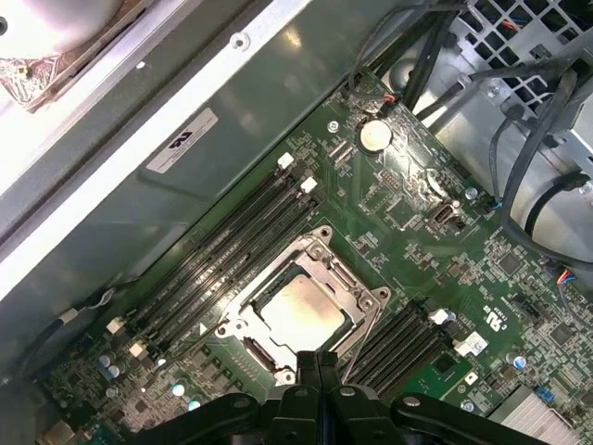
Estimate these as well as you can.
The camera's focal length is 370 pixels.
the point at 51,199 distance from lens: 93 mm
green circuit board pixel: 482,279
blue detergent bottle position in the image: Not in this picture
